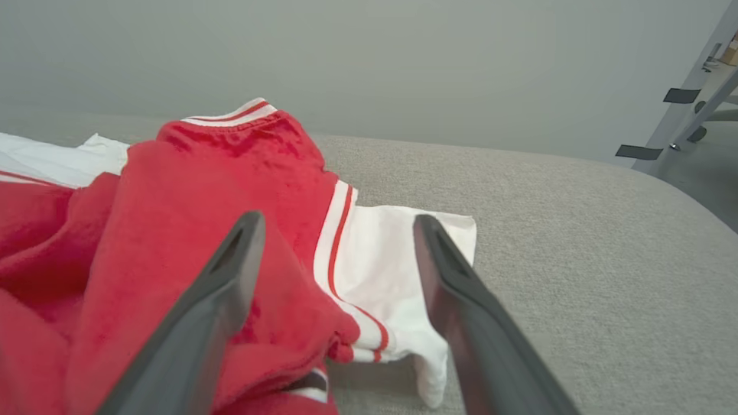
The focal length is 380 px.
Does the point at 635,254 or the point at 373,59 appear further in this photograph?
the point at 373,59

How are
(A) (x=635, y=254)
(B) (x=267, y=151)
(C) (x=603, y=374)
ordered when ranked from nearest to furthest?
(C) (x=603, y=374), (B) (x=267, y=151), (A) (x=635, y=254)

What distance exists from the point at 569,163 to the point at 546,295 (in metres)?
0.209

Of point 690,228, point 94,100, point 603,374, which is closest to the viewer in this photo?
point 603,374

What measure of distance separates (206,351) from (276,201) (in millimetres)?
160

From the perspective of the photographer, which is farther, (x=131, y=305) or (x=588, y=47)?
(x=588, y=47)

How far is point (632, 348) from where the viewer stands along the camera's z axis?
0.210 metres

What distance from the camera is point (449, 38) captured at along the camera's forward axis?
50.0 centimetres

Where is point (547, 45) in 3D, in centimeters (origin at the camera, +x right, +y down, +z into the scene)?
(23.3, -21.3, 50.7)

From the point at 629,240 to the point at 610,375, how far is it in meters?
0.129

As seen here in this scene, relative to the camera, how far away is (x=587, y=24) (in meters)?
0.490

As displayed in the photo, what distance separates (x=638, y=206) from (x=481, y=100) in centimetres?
27.5

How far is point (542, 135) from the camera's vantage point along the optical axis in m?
0.587

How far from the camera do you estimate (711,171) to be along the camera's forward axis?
1425 mm

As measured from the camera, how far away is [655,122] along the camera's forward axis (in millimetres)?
575

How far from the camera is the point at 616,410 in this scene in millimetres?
180

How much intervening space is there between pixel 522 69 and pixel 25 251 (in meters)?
0.562

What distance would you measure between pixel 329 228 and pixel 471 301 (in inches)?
5.91

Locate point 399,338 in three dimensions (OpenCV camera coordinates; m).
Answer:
(0.012, 0.052, 0.154)

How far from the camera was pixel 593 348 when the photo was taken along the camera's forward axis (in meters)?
0.205

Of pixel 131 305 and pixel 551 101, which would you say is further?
pixel 551 101

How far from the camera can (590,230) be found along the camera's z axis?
0.289m

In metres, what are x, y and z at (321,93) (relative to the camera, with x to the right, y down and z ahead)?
(-0.071, -0.170, 0.546)
